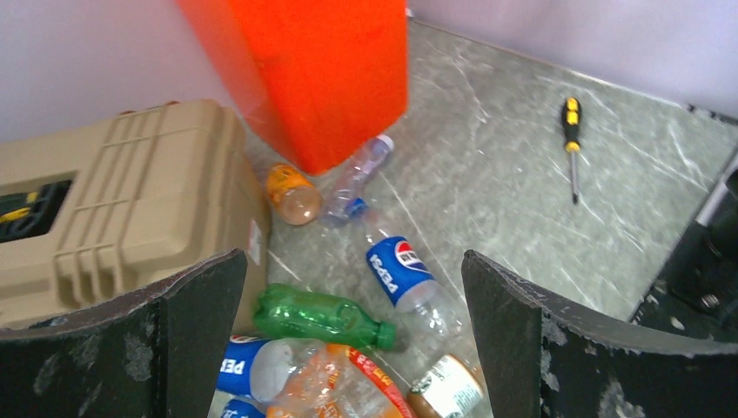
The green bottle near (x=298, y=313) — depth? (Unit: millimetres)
414
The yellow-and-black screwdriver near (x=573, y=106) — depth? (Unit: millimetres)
586
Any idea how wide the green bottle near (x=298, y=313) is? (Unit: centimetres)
5.1
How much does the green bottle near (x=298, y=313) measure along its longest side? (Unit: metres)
0.154
